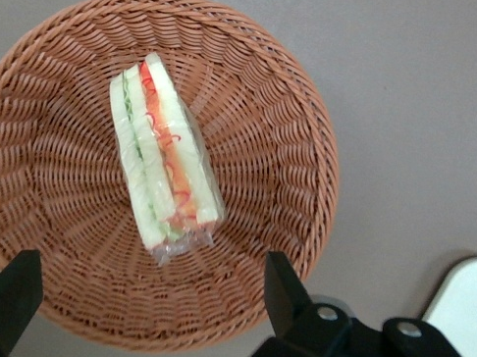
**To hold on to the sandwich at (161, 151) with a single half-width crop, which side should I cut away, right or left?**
right

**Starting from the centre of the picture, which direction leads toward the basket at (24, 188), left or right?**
left

